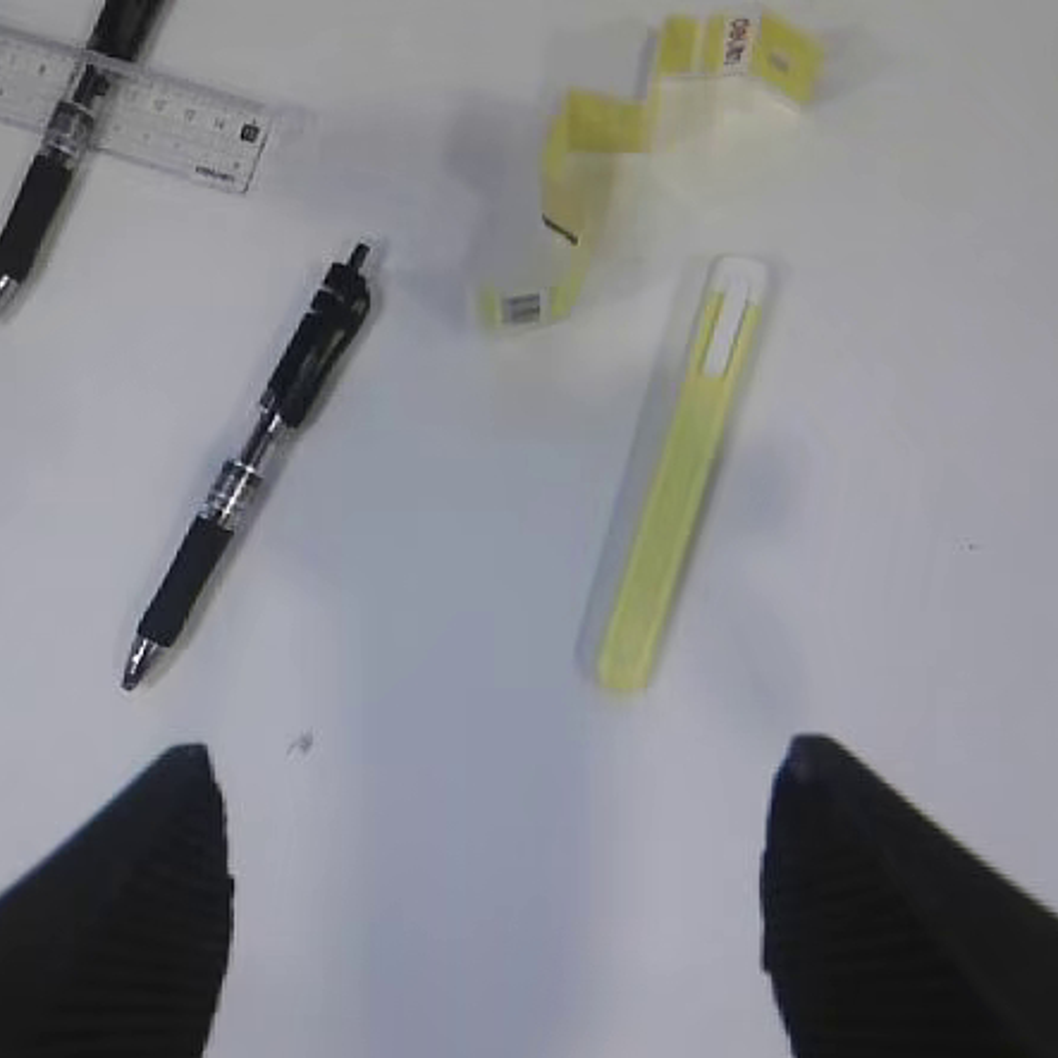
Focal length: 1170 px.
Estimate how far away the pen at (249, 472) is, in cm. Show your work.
Physical size ≈ 14.5 cm
Edge pixels: (132, 689), (367, 258)
Size in the image = √((367 − 132)² + (689 − 258)²) = 491 px
Depth = focal length × physical size / size in the image = 1170 × 14.5 / 491 = 34.6 cm
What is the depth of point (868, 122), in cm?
34.3
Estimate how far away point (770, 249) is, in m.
0.34
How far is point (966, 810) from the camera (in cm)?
31.6
